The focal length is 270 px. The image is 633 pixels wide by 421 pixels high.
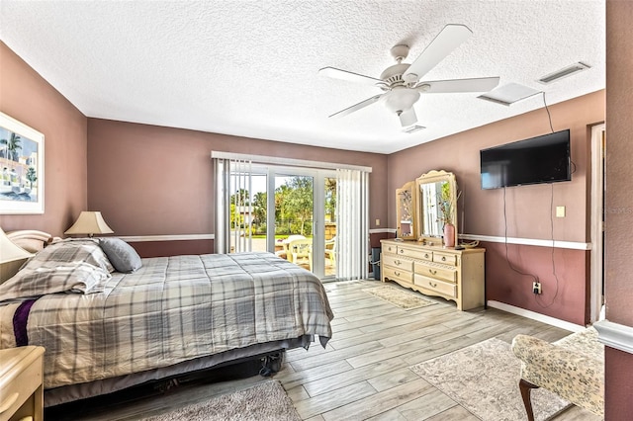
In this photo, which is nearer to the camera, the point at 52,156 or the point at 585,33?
the point at 585,33

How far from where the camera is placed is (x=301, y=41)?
196cm

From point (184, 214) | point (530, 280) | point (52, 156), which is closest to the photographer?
point (52, 156)

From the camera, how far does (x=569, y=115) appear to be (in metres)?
2.99

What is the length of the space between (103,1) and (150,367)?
226 centimetres

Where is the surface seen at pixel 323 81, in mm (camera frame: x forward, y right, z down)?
(2561, 70, -1212)

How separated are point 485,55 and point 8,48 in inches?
143

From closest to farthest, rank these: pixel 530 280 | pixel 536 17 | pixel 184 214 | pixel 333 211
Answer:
pixel 536 17, pixel 530 280, pixel 184 214, pixel 333 211

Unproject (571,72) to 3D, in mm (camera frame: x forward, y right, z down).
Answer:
(2387, 2230, -1208)

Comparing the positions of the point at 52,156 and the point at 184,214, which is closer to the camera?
the point at 52,156

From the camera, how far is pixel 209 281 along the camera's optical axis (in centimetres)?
208

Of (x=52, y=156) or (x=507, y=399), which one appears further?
(x=52, y=156)

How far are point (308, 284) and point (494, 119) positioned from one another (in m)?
3.30

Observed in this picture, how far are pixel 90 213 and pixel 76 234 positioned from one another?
0.37 metres

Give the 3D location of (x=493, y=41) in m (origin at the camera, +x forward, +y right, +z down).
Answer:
(1.96, 1.27, -1.22)

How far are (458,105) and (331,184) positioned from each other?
2.58m

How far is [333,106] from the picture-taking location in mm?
3156

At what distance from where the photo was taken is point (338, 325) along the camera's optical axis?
3141 millimetres

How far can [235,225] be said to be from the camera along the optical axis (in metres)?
4.28

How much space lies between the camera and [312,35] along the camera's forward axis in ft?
6.22

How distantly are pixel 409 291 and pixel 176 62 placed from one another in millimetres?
4290

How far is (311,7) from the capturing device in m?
1.65

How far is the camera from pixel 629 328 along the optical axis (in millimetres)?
872
